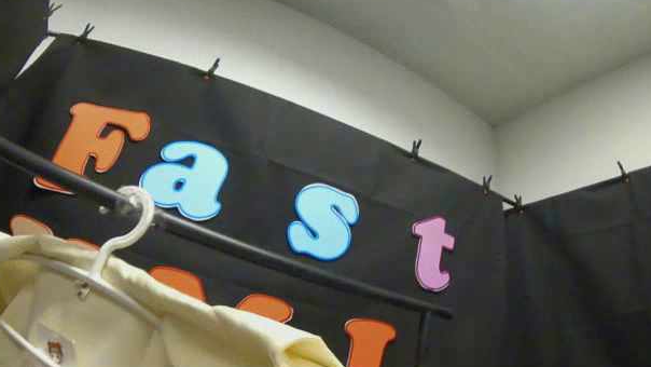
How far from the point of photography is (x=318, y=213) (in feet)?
3.44

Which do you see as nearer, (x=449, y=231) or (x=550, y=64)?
(x=449, y=231)

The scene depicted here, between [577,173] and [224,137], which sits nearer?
[224,137]

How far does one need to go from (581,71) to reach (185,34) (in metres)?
2.39

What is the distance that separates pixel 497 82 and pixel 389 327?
2.02m

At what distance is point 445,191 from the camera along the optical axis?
129.6 cm

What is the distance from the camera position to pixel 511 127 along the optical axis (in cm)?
226.3

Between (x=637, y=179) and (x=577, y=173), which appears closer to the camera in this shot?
(x=637, y=179)

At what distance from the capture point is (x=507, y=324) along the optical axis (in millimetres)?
1110

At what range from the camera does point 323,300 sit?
0.96 m

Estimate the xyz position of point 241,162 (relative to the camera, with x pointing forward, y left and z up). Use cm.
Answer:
(101.0, 25.0, 7.5)

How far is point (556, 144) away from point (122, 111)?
224.1 cm

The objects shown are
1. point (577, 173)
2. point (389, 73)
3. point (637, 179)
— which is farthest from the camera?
point (389, 73)

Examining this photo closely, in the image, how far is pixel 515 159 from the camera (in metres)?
2.08

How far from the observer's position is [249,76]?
5.557ft

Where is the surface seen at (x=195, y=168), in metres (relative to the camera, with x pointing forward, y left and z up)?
(0.946, 0.375, 0.055)

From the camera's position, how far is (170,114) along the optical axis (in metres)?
0.97

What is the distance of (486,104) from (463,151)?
510 millimetres

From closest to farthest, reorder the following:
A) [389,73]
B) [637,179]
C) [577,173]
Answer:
[637,179] → [577,173] → [389,73]

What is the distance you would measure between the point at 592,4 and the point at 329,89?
5.470 ft

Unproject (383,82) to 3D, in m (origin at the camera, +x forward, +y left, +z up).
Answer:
(2.093, -0.346, 0.735)

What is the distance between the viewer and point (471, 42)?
6.236 feet

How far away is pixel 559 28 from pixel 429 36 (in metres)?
0.83
